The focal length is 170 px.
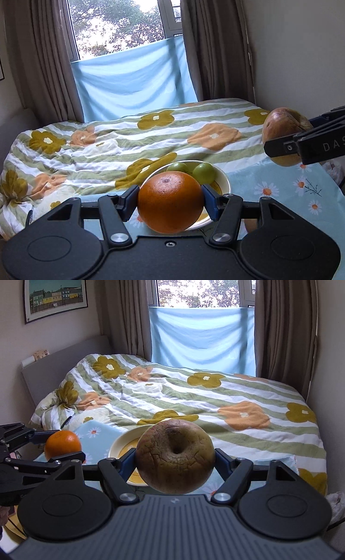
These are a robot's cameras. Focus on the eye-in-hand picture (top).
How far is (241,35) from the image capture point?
1.19 metres

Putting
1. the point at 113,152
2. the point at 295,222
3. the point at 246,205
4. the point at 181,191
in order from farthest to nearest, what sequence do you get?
1. the point at 113,152
2. the point at 181,191
3. the point at 246,205
4. the point at 295,222

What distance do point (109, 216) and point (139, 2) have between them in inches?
68.45

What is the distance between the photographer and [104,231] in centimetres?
6.3

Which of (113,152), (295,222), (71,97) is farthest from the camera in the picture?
(71,97)

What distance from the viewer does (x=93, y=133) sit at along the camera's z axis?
1.20 metres

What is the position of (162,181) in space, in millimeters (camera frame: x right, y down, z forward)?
(-8, 31, 127)

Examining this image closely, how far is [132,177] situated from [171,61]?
45.92 inches

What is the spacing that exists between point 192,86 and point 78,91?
1128mm

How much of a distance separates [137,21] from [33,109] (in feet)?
4.31

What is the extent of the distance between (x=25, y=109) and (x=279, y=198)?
1.91m

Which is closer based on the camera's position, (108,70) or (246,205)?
(246,205)

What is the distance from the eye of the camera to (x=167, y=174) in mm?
134

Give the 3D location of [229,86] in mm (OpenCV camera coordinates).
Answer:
(511, -484, 1452)

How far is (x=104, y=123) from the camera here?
1281 mm

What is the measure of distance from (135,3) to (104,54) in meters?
0.58

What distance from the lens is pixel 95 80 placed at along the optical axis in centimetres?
146.7

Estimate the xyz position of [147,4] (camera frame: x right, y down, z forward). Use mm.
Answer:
(-221, -1250, 1213)

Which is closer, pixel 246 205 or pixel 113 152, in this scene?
pixel 246 205

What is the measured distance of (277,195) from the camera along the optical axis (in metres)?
0.32

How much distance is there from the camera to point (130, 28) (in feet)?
4.30

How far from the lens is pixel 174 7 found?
48.65 inches
